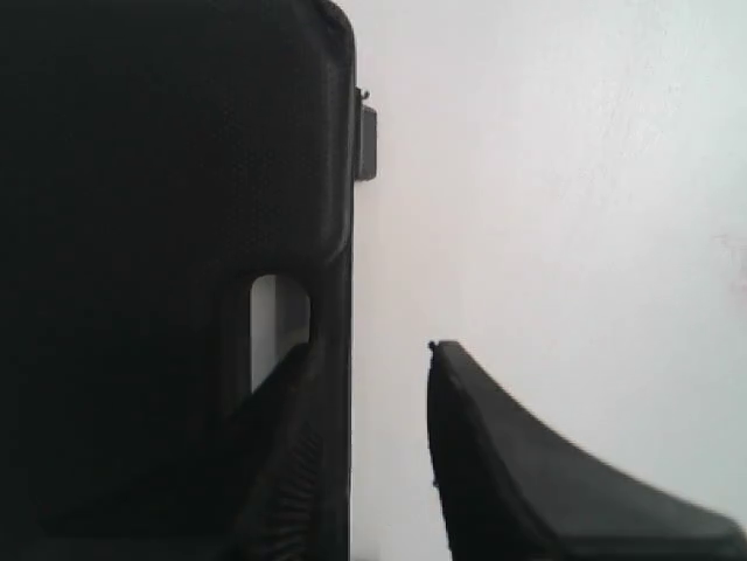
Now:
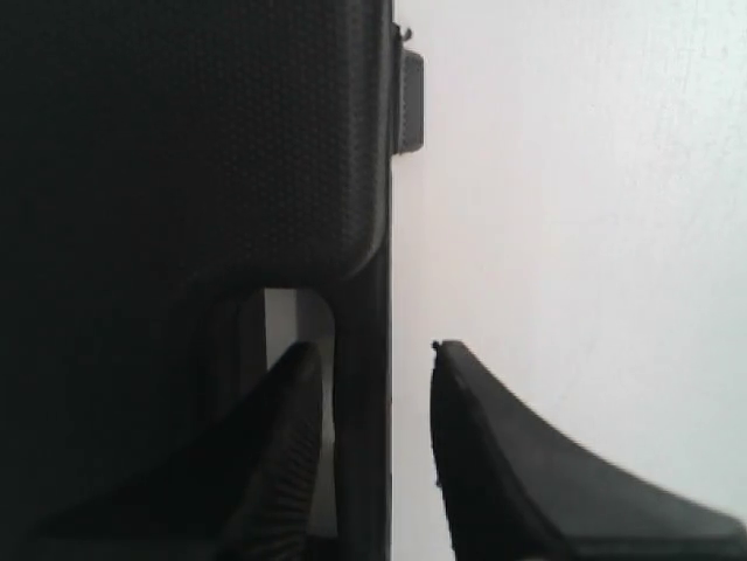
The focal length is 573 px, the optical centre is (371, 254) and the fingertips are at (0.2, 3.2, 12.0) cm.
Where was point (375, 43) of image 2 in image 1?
[345, 101]
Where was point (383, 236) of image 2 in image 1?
[348, 237]
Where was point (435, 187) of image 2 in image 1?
[388, 207]
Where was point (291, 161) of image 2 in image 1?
[280, 178]
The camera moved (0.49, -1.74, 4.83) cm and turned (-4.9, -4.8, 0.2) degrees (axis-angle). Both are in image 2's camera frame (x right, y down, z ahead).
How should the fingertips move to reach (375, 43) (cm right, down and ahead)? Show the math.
Match in image 1: (345, 101)
Lens distortion: small
With the camera's turn undone = (345, 101) rotated by (4.9, 4.8, -0.2) degrees = (392, 47)
Disparity in x = 392 - 375 = 17 px
Pixels from centre = 392 - 371 = 21 px
Depth = (focal length * move right - pixels from centre * move ahead) / disparity = (573 * 0.49 - 21 * 4.83) / 17 = (280.77 - 101.43) / 17 = 179.34 / 17 = 10.5 cm
Right of the camera = (x - centre x) * depth / focal length = (375 - 371) * 10.5 / 573 = 0.1 cm
Down from the camera = (y - centre y) * depth / focal length = (43 - 254) * 10.5 / 573 = -3.9 cm
From the fingertips = (right, down, depth) - fingertips = (0.1, -3.9, 10.5) - (0.2, 3.2, 12.0) = (-0.1, -7.1, -1.5) cm
Between the fingers? no
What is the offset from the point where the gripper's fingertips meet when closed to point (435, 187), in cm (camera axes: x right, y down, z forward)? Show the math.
Match in image 1: (388, 207)
Lens distortion: small
With the camera's turn undone = (388, 207) rotated by (4.9, 4.8, -0.2) degrees = (437, 157)
Disparity in y = 157 - 187 = -30 px
Pixels from centre = 157 - 254 = -97 px
Depth = (focal length * move down - pixels from centre * move ahead) / disparity = (573 * (-1.74) - (-97) * 4.83) / (-30) = (-997.02 - (-468.51)) / (-30) = -528.51 / (-30) = 17.6 cm
Right of the camera = (x - centre x) * depth / focal length = (435 - 371) * 17.6 / 573 = 2.0 cm
Down from the camera = (y - centre y) * depth / focal length = (187 - 254) * 17.6 / 573 = -2.1 cm
From the fingertips = (right, down, depth) - fingertips = (2.0, -2.1, 17.6) - (0.2, 3.2, 12.0) = (1.8, -5.3, 5.6) cm
Between the fingers? no
